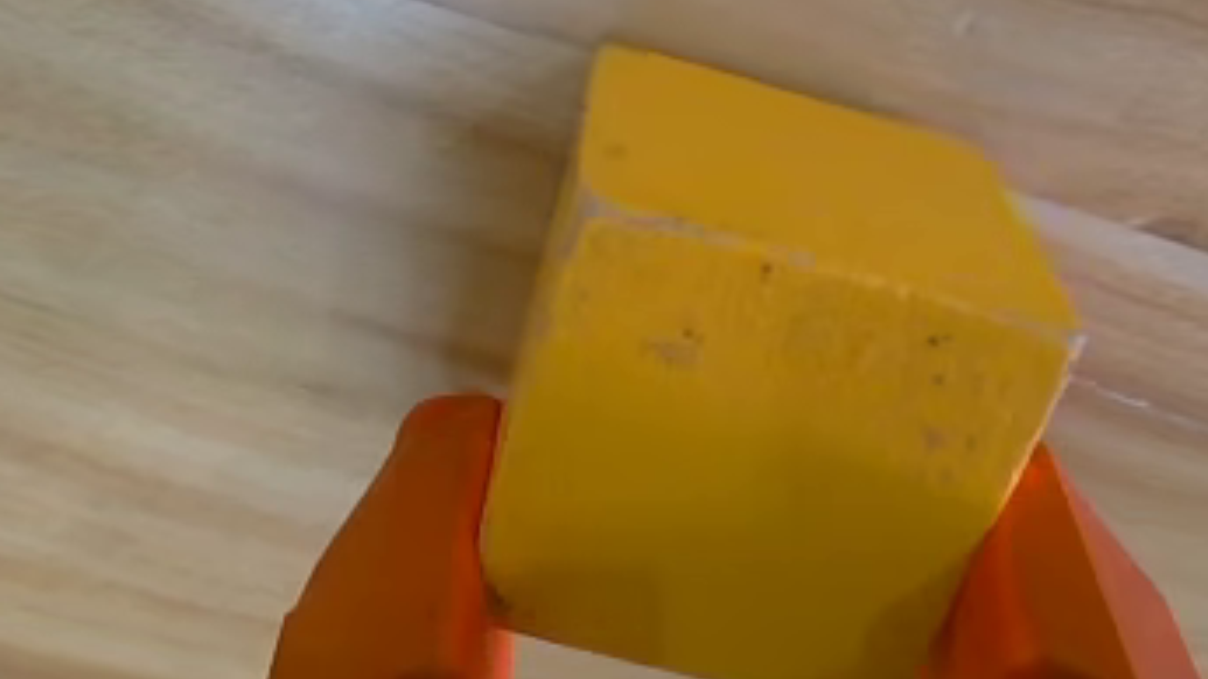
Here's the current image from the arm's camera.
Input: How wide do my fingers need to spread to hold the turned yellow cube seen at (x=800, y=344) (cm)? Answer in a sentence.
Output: The width across the turned yellow cube seen at (x=800, y=344) works out to 4.1 centimetres.
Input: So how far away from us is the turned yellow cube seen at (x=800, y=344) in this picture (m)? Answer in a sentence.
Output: Relative to the camera, the turned yellow cube seen at (x=800, y=344) sits at a depth of 0.105 metres.
